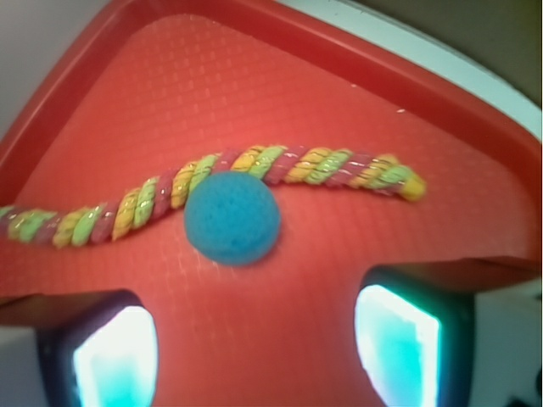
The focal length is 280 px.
Operator: What's the camera's distance to the spot at pixel column 233, row 355?
Robot: 5in
Operator: Depth reading at the spot at pixel column 194, row 100?
Robot: 6in
Operator: What's the depth to the spot at pixel column 210, row 242?
Robot: 4in
Operator: In this picture, how far from the camera is the spot at pixel column 419, row 152?
Robot: 6in
Operator: Would you say the spot at pixel column 106, row 69 lies more than 4.1in from where the camera is? (yes/no)
Robot: Yes
